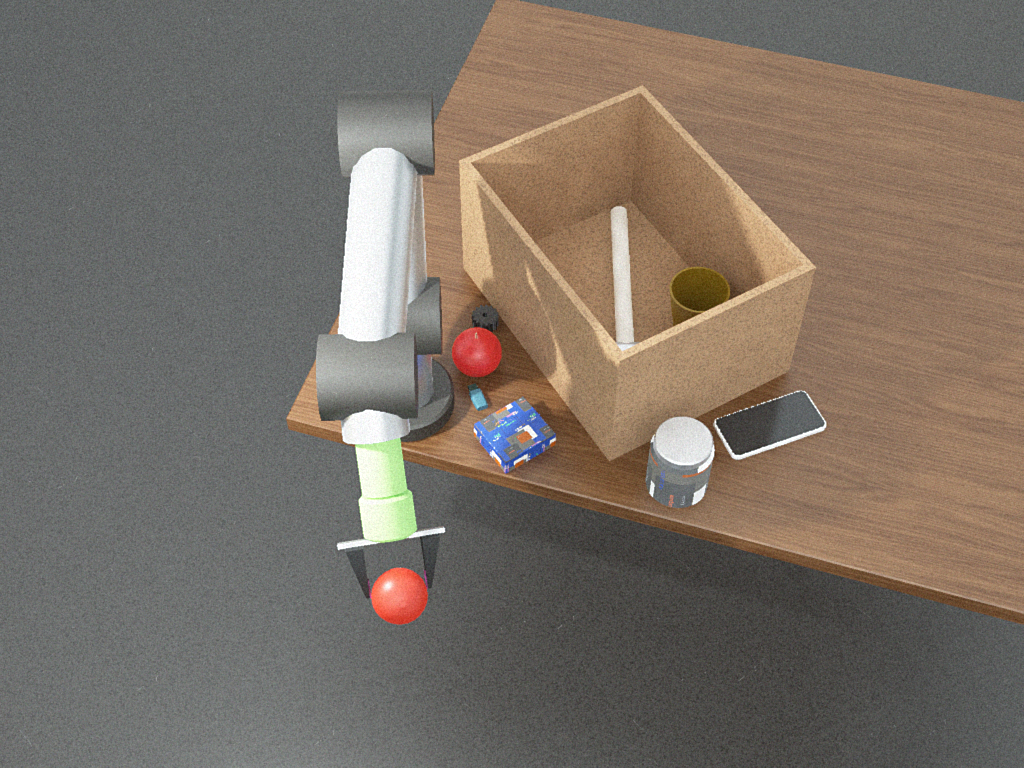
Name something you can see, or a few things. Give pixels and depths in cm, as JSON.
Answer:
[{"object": "cup", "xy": [696, 292], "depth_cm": 202.6}, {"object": "plug", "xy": [477, 397], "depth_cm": 195.1}]

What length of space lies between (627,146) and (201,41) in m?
1.654

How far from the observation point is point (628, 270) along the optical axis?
207.2 centimetres

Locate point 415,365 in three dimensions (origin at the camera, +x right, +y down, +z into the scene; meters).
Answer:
(-0.110, -0.021, 1.612)

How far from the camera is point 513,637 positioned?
2449 mm

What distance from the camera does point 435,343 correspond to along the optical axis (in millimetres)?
1772

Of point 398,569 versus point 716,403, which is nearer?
point 398,569

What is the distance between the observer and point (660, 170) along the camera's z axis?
6.750ft

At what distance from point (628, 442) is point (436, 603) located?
2.397ft

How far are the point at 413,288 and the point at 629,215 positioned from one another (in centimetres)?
53.2

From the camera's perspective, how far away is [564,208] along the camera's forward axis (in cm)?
211.3

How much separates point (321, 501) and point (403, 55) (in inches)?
48.99

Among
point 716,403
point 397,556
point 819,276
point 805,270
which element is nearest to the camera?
point 805,270

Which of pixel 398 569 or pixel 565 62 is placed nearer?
pixel 398 569

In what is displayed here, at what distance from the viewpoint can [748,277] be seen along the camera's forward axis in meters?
1.959

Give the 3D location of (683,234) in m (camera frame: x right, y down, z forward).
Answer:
(0.251, -0.219, 2.077)

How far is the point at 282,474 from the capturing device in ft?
8.690

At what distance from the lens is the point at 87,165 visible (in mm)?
3134
